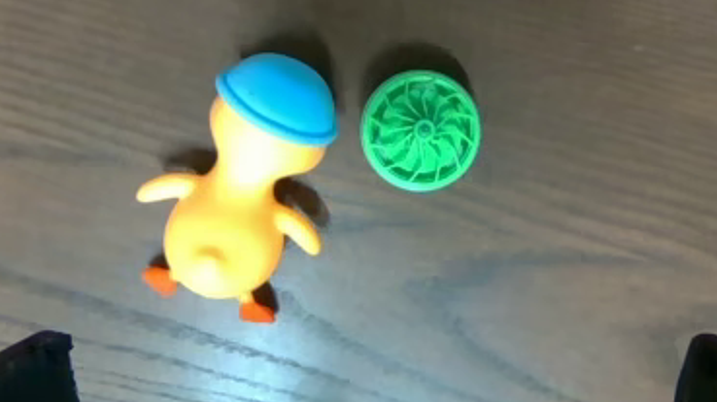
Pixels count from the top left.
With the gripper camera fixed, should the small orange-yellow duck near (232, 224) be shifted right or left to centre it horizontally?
Right
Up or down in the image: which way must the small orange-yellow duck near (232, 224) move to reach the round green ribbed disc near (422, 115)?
Up
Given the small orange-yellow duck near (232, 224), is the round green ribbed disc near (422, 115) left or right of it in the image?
Right
